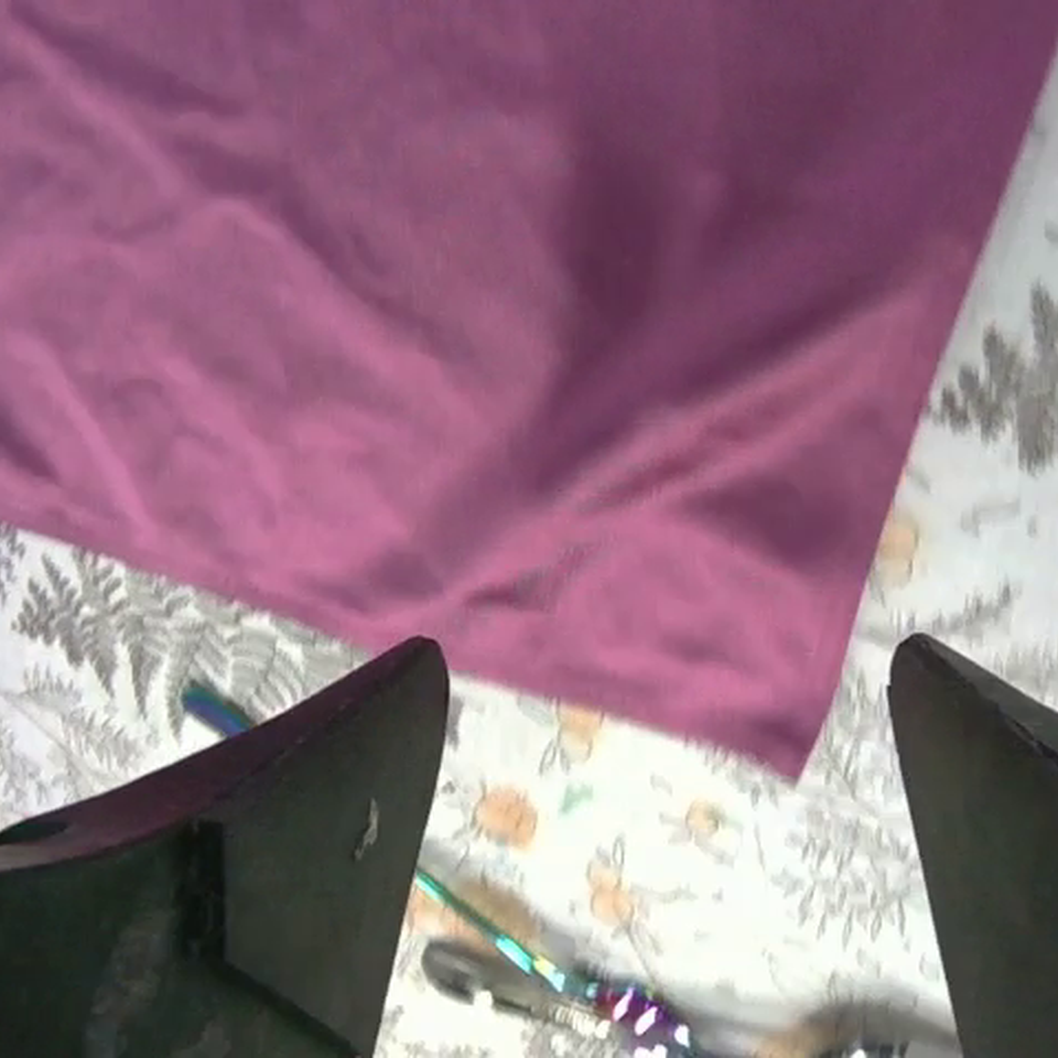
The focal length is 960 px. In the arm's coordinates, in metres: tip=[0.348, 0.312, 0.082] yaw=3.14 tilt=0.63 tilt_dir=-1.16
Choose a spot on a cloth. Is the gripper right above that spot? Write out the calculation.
Cloth: pixel (406, 314)
Going straight down, the gripper lands at: (765, 524)
Error right in the image ≈ -0.088 m
Error up in the image ≈ 0.046 m
Image right, in the arm's axes = (cos(yaw), sin(yaw)) = (cos(3.14), sin(3.14)) = (-1.000, 0.002)
Image up, in the arm's axes = (-sin(yaw), cos(yaw)) = (-0.002, -1.000)
Move = error right × image right + error up × image up = -0.088 × (-1.000, 0.002) + 0.046 × (-0.002, -1.000) = (0.088, -0.046) m
New position = tip + move = (0.348, 0.312) + (0.088, -0.046) = (0.436, 0.266) m
Length of the move = √(0.088² + (-0.046)²) = 0.099 m
Lined up (within 0.02 m)? 0.099 ≥ 0.02, so no
